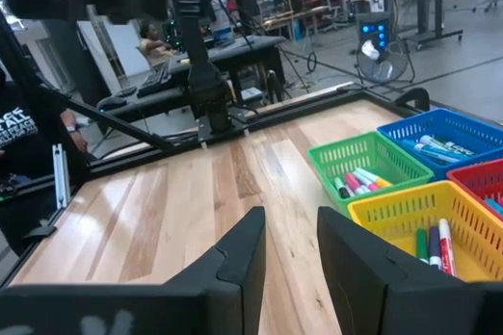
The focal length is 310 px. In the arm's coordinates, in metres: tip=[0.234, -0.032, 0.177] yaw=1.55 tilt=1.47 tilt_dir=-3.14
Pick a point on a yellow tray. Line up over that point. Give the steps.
Yellow tray: at (496, 257)
Spot straight below the gripper: below the picture
Offset right in the picture ≈ 0.165 m
Offset up in the picture ≈ 0.115 m
Picture right, in the arm's axes = (cos(yaw), sin(yaw)) = (cos(1.55), sin(1.55)) = (0.021, 1.000)
Picture up, in the arm's axes = (-sin(yaw), cos(yaw)) = (-1.000, 0.021)
Move = offset right × picture right + offset up × picture up = 0.165 × (0.021, 1.000) + 0.115 × (-1.000, 0.021) = (-0.112, 0.167) m
Target = tip + move = (0.234, -0.032) + (-0.112, 0.167) = (0.122, 0.135) m
Distance to move = √((-0.112)² + 0.167²) = 0.201 m
Lined up already (within 0.02 m)? 0.201 ≥ 0.02, so no
